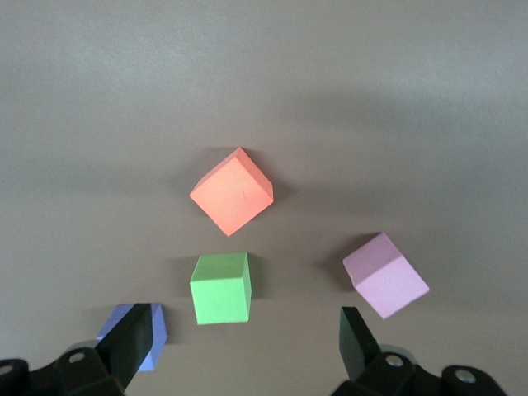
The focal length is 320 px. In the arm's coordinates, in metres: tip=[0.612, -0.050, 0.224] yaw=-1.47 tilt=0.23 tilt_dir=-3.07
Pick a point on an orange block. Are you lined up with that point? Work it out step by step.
Orange block: at (233, 193)
Spot straight below the gripper: (257, 210)
Offset right in the picture ≈ -0.022 m
Offset up in the picture ≈ 0.018 m
Picture right, in the arm's axes = (cos(yaw), sin(yaw)) = (cos(-1.47), sin(-1.47)) = (0.101, -0.995)
Picture up, in the arm's axes = (-sin(yaw), cos(yaw)) = (0.995, 0.101)
Move = offset right · picture right + offset up · picture up = -0.022 · (0.101, -0.995) + 0.018 · (0.995, 0.101) = (0.016, 0.024) m
New position = tip + move = (0.612, -0.050) + (0.016, 0.024) = (0.628, -0.026) m
Distance to move = √(0.016² + 0.024²) = 0.029 m
Lined up (within 0.02 m)? 0.029 ≥ 0.02, so no
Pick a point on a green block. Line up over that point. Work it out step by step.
Green block: at (220, 282)
Spot straight below the gripper: (257, 210)
Offset right in the picture ≈ -0.043 m
Offset up in the picture ≈ -0.086 m
Picture right, in the arm's axes = (cos(yaw), sin(yaw)) = (cos(-1.47), sin(-1.47)) = (0.101, -0.995)
Picture up, in the arm's axes = (-sin(yaw), cos(yaw)) = (0.995, 0.101)
Move = offset right · picture right + offset up · picture up = -0.043 · (0.101, -0.995) + (-0.086) · (0.995, 0.101) = (-0.090, 0.034) m
New position = tip + move = (0.612, -0.050) + (-0.090, 0.034) = (0.522, -0.016) m
Distance to move = √((-0.090)² + 0.034²) = 0.096 m
Already lined up (within 0.02 m)? 0.096 ≥ 0.02, so no
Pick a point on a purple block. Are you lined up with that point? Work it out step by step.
Purple block: at (382, 274)
Spot straight below the gripper: (257, 210)
Offset right in the picture ≈ 0.137 m
Offset up in the picture ≈ -0.078 m
Picture right, in the arm's axes = (cos(yaw), sin(yaw)) = (cos(-1.47), sin(-1.47)) = (0.101, -0.995)
Picture up, in the arm's axes = (-sin(yaw), cos(yaw)) = (0.995, 0.101)
Move = offset right · picture right + offset up · picture up = 0.137 · (0.101, -0.995) + (-0.078) · (0.995, 0.101) = (-0.064, -0.144) m
New position = tip + move = (0.612, -0.050) + (-0.064, -0.144) = (0.548, -0.194) m
Distance to move = √((-0.064)² + (-0.144)²) = 0.158 m
Lined up (within 0.02 m)? 0.158 ≥ 0.02, so no
